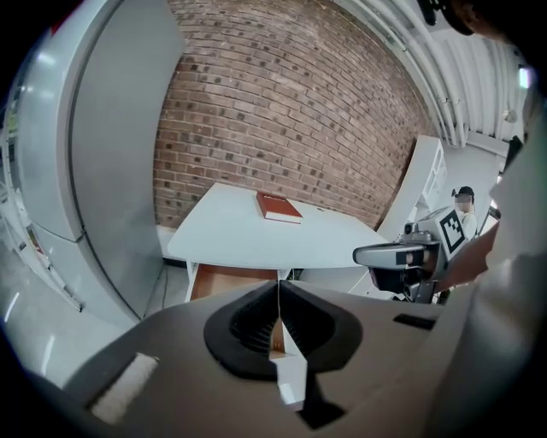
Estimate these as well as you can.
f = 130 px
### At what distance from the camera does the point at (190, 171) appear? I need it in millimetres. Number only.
666

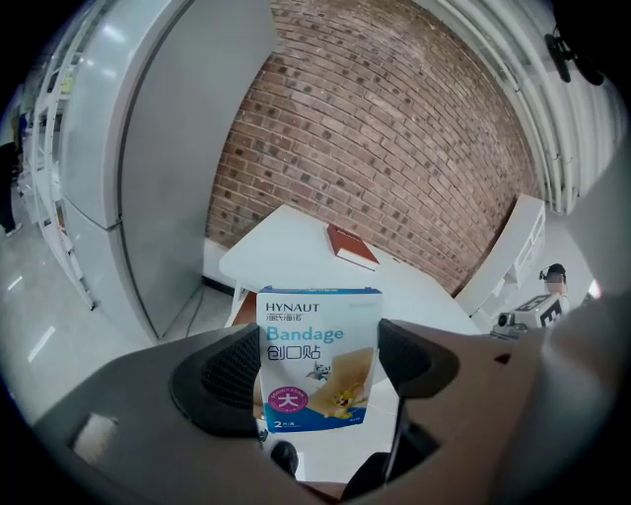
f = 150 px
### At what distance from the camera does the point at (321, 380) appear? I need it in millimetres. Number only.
80

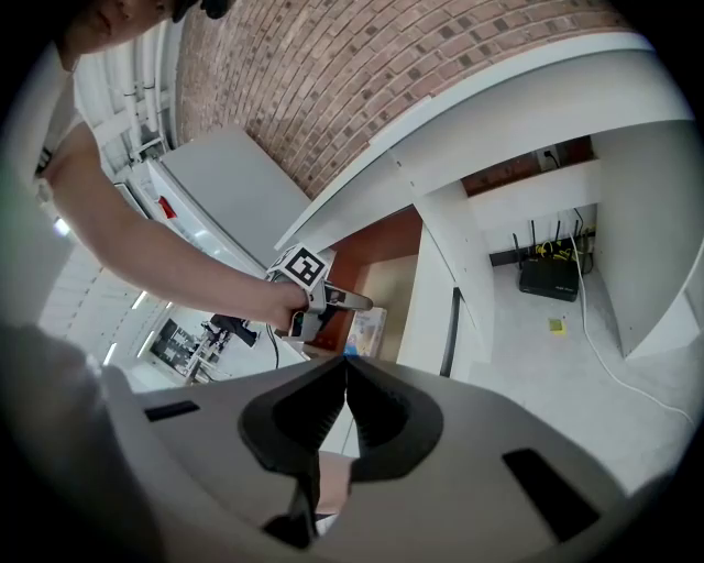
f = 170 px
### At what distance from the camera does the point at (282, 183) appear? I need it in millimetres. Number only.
833

